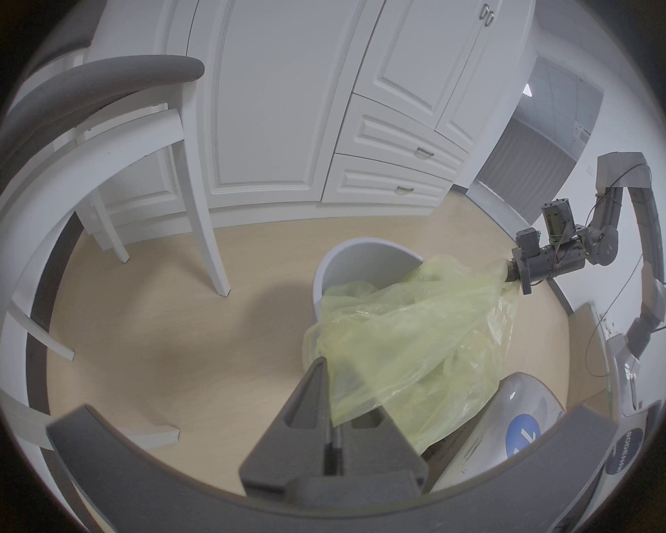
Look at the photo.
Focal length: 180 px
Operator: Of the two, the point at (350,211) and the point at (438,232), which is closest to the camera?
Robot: the point at (350,211)
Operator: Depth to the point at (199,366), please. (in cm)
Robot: It's roughly 28.1 centimetres from the lens.
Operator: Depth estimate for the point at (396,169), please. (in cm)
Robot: About 63.6 centimetres.
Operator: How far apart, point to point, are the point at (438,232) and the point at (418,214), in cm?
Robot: Somewhere around 15.9 centimetres.
